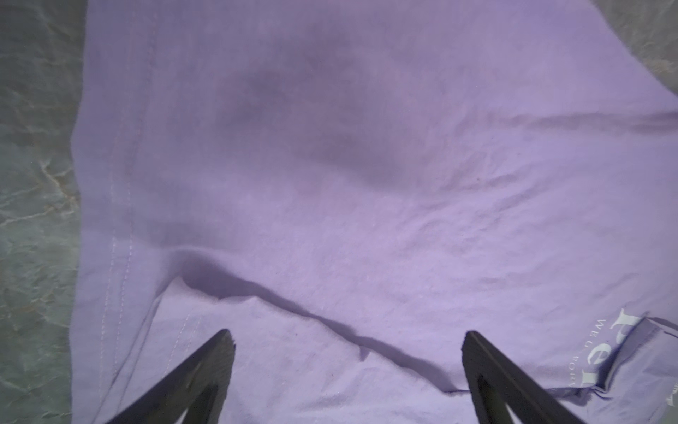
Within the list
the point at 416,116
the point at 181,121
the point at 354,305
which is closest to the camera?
the point at 181,121

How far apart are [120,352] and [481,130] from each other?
232mm

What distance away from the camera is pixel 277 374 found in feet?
0.51

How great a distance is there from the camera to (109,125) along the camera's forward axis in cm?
9.9

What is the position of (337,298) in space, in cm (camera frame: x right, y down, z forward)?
(-0.5, 5.2, 14.8)

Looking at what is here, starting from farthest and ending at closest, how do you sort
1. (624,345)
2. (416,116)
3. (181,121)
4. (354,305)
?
(624,345), (354,305), (416,116), (181,121)

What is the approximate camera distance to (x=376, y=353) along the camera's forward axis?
169 millimetres

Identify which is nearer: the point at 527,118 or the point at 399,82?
the point at 399,82

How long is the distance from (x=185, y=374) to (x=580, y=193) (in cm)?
24.9

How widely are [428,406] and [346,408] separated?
0.08m

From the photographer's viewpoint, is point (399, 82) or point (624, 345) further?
point (624, 345)

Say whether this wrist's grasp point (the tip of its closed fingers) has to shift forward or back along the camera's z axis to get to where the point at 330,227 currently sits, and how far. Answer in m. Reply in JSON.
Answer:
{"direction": "forward", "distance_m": 0.039}

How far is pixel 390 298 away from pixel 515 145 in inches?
4.72

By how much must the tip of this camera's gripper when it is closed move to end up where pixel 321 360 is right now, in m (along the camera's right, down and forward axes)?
(-0.016, 0.044, 0.063)

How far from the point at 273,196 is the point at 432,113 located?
3.73 inches

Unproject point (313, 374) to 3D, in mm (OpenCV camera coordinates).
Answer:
(-21, 105, 161)

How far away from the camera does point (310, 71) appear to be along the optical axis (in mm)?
110

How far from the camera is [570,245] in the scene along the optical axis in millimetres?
185

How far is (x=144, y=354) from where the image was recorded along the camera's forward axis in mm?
131

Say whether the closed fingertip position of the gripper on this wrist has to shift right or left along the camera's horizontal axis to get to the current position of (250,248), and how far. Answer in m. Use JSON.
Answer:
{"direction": "left", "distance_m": 0.051}

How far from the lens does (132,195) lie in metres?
0.11

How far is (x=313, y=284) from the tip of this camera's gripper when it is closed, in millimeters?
51

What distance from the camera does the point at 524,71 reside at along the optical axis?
13.4 centimetres

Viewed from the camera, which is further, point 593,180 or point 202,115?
point 593,180

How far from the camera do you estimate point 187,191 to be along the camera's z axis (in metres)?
0.11

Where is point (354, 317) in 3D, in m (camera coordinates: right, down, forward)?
(0.006, 0.066, 0.156)

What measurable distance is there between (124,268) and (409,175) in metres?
0.15
